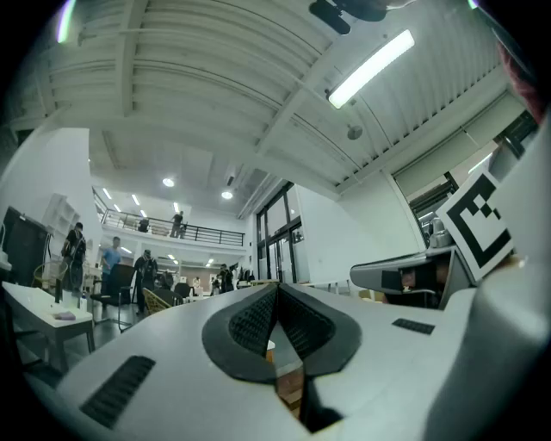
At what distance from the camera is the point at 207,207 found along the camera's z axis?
639.9 cm

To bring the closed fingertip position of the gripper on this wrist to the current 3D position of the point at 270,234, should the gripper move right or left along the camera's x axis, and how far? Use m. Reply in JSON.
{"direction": "left", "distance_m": 0.258}

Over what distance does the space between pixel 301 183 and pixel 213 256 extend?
595.7cm

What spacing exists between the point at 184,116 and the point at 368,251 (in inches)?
133.83

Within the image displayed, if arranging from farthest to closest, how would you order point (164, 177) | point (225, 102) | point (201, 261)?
1. point (201, 261)
2. point (164, 177)
3. point (225, 102)

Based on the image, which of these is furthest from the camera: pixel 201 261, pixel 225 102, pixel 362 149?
pixel 201 261

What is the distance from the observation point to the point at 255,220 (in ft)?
21.79

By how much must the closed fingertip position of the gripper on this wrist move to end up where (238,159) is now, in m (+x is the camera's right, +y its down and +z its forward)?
(-0.510, -0.856, 1.496)

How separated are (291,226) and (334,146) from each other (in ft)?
9.58

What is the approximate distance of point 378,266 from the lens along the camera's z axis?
0.401 ft

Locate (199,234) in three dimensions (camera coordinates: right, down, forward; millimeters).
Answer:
(-3748, 718, 5751)

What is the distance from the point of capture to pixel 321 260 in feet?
9.32

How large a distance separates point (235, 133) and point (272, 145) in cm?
54.2

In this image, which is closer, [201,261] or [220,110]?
[220,110]

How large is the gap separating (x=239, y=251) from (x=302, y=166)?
539.1 cm

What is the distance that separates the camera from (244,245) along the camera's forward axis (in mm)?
6626

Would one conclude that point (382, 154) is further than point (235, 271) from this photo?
No

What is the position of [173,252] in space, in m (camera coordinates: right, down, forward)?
(-4.907, 1.567, 5.151)

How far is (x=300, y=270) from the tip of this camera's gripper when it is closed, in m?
4.09

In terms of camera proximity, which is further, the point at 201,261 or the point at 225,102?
the point at 201,261

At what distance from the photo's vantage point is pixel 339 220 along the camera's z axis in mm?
2614

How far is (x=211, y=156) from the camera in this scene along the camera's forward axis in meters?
4.43

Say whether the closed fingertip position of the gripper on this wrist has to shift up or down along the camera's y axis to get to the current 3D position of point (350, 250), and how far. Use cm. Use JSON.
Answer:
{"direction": "down", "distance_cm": 53.8}

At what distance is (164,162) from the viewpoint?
407.9 cm

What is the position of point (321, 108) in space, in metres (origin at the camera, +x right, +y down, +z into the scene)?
(0.542, -1.341, 1.241)

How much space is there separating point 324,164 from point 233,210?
5927mm

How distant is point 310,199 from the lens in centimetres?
343.8
